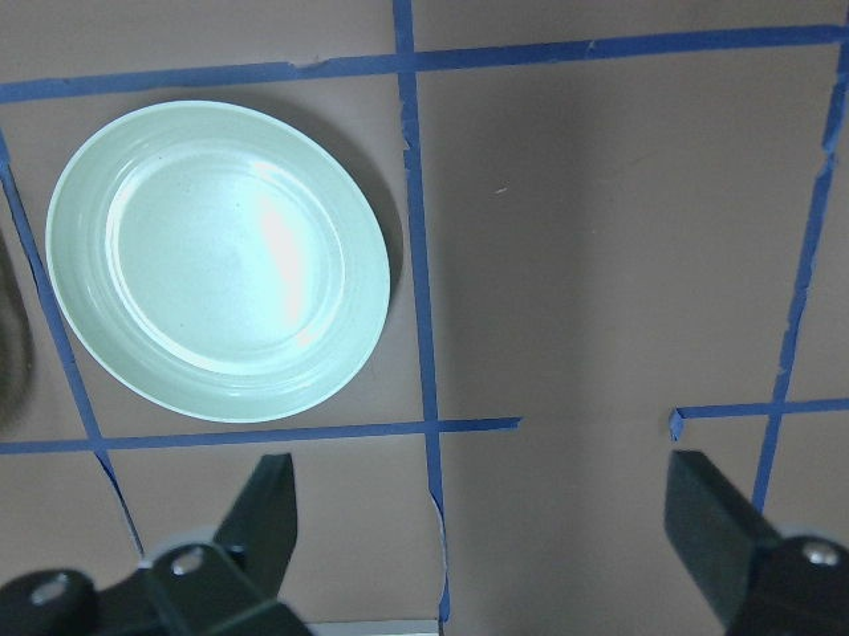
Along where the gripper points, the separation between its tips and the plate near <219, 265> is 22.4 centimetres.
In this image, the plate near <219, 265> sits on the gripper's left.
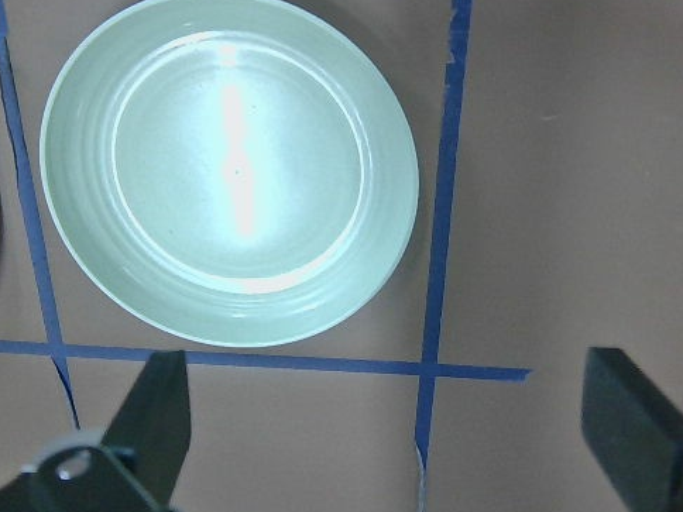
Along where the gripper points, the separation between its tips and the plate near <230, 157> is 20.4 centimetres.
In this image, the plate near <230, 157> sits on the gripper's left.
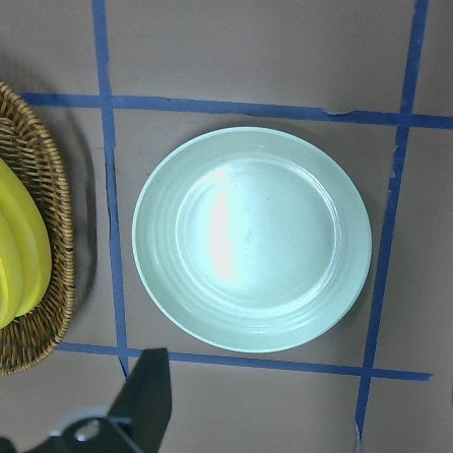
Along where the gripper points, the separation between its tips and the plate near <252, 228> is 25.0 centimetres.
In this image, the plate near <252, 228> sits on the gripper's left.
